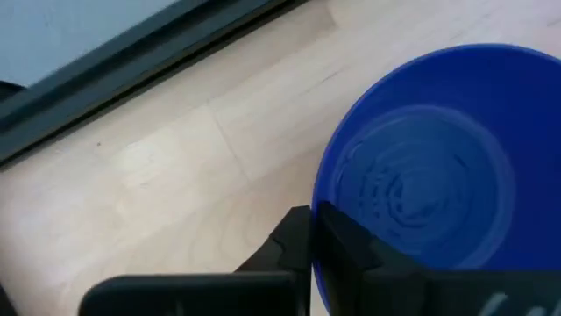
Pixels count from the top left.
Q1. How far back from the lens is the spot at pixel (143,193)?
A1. approximately 13.2 cm

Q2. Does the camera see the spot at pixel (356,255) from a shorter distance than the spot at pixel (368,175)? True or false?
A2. true

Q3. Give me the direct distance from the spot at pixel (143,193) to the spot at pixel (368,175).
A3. approximately 10.3 cm

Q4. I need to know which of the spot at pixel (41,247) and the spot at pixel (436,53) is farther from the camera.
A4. the spot at pixel (41,247)

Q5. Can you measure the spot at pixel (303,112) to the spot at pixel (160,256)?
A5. approximately 9.5 cm

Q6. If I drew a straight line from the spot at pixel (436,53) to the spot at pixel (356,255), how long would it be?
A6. approximately 7.1 cm

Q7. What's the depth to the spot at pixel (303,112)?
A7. approximately 12.9 cm

